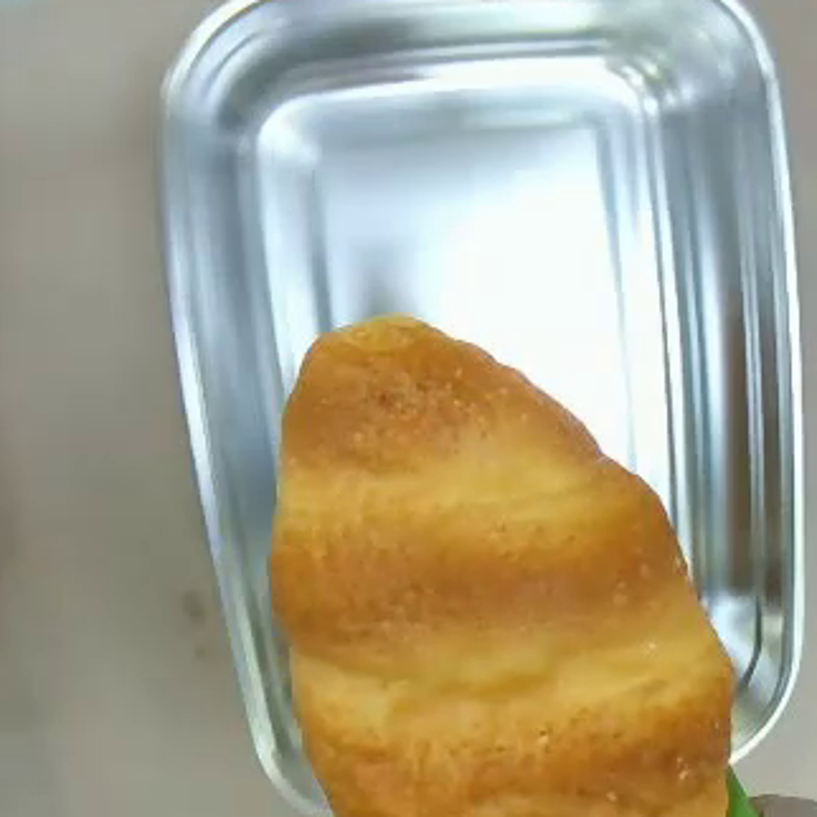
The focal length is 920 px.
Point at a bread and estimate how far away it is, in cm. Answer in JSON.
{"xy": [501, 699], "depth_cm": 9.8}
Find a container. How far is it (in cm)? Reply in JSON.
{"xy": [475, 166], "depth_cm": 21.9}
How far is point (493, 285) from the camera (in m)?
0.227
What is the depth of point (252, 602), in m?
0.192
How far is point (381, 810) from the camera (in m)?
0.099
